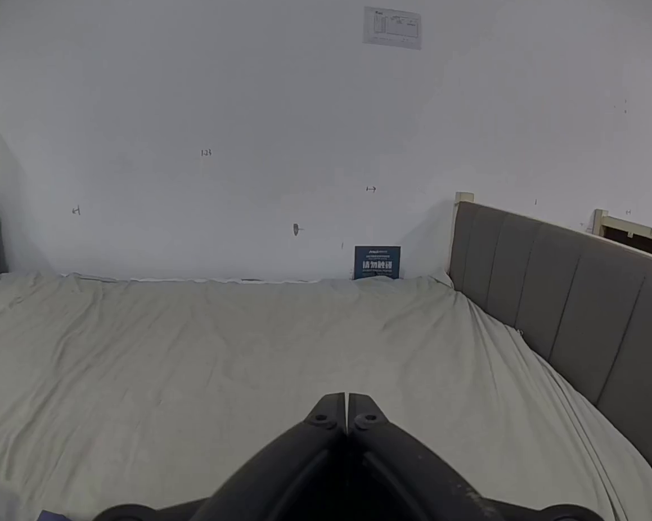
Check which of the point at (470, 475) and the point at (430, 150) is farther from the camera. Answer: The point at (430, 150).
Check which of the point at (589, 431) and the point at (210, 287) is farther from the camera. Answer: The point at (210, 287).
Check which of the point at (247, 145) and the point at (586, 447) is farther from the camera. Answer: The point at (247, 145).
